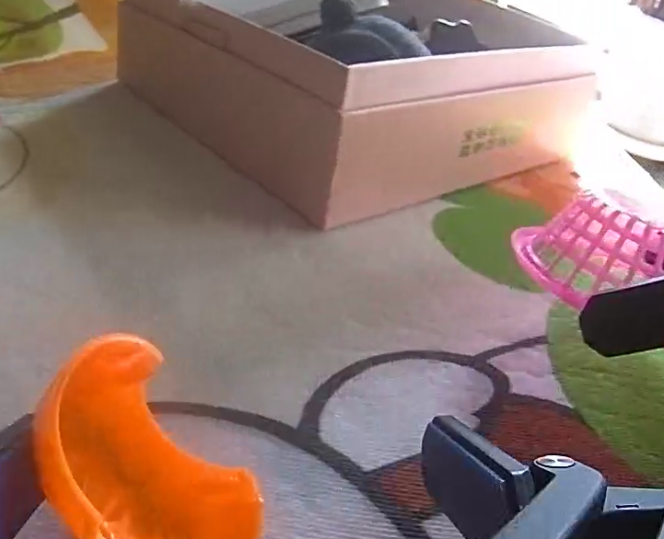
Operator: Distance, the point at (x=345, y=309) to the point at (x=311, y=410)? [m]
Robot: 0.050m
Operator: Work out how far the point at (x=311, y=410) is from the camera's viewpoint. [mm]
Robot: 194mm
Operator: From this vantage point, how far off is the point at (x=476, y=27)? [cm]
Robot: 40.8cm
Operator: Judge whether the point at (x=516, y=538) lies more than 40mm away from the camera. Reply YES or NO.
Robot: YES
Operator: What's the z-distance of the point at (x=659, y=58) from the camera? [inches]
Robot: 65.5in
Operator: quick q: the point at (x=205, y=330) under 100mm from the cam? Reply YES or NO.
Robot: NO
